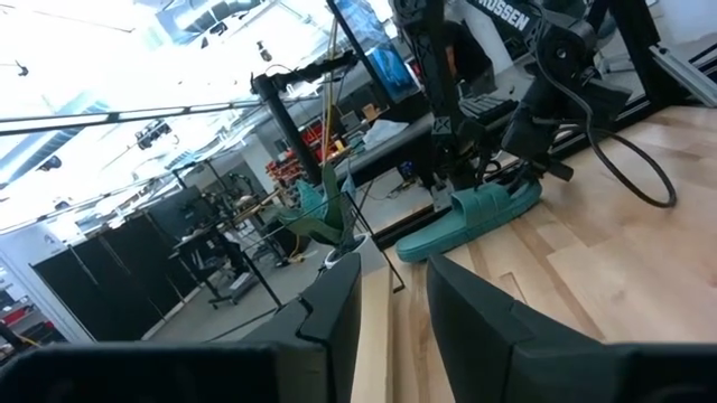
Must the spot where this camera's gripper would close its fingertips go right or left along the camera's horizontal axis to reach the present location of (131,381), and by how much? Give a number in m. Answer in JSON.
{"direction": "left", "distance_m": 0.033}

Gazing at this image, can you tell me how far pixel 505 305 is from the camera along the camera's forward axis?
72 mm

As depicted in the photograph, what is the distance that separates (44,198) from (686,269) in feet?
17.517

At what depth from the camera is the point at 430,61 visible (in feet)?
1.864

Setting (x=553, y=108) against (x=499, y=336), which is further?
(x=553, y=108)

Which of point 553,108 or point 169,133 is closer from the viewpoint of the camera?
point 553,108

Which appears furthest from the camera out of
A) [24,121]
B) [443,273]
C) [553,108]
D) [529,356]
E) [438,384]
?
[24,121]

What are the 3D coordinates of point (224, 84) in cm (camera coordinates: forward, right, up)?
(463.5, -175.7, 154.4)

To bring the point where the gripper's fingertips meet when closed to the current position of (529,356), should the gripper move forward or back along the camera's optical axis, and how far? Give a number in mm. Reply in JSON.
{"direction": "back", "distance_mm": 56}

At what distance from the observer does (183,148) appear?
4.729 metres

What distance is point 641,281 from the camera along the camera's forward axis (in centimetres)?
33.2

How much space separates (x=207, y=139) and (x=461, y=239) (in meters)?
4.884

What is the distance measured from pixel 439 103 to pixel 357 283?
0.556 m

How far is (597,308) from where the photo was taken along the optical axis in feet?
1.092

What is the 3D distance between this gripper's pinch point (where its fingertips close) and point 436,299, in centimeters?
1.9

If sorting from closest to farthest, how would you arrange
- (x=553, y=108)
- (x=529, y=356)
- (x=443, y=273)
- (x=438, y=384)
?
(x=529, y=356) < (x=443, y=273) < (x=438, y=384) < (x=553, y=108)

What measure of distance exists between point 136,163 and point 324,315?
5.312 meters

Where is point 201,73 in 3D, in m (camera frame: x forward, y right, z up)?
(4.481, -1.995, 1.635)

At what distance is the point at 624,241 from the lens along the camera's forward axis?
38.8 centimetres

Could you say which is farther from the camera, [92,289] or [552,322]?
[92,289]

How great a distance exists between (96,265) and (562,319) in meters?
4.811

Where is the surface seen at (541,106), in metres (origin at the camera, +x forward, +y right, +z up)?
(0.515, 0.257, 0.140)

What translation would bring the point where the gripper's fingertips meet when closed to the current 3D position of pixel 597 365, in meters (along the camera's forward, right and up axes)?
(-0.070, 0.016, 0.001)

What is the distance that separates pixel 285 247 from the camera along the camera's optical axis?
387.2 centimetres

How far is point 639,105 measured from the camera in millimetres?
618

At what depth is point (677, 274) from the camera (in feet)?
1.040

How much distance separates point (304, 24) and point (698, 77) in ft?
15.389
